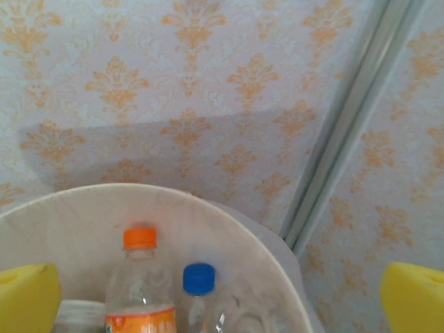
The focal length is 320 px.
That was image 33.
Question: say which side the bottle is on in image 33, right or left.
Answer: left

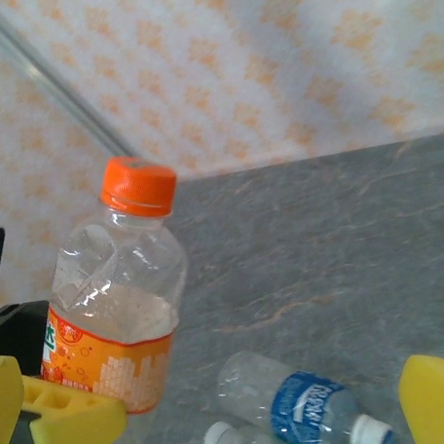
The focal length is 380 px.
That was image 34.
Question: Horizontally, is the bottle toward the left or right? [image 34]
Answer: right

